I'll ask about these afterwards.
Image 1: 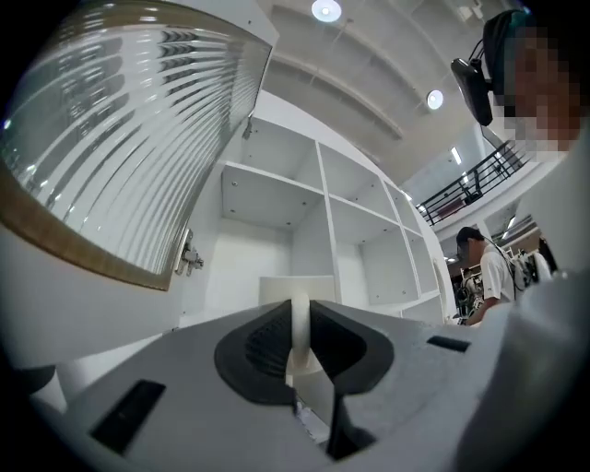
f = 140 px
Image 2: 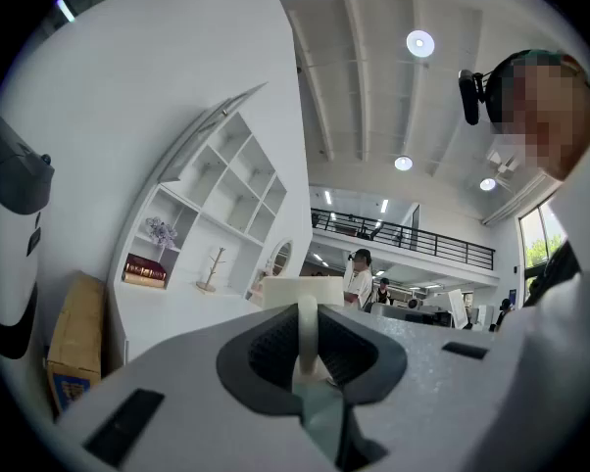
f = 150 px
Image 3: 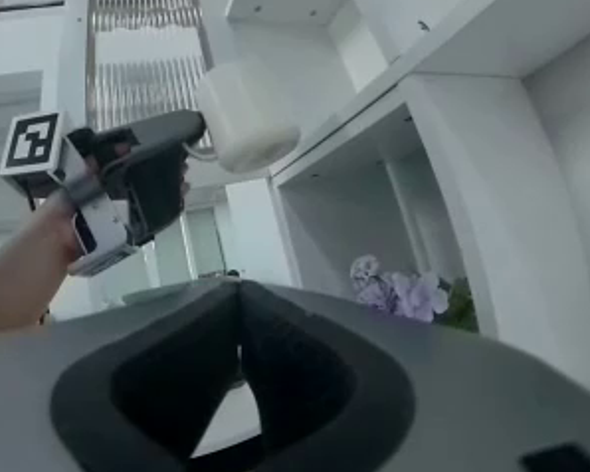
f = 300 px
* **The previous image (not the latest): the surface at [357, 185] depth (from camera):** 5.120 m
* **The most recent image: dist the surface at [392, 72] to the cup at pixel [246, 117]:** 0.129 m
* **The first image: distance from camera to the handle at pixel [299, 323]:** 0.105 m
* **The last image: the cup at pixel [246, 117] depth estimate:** 0.245 m
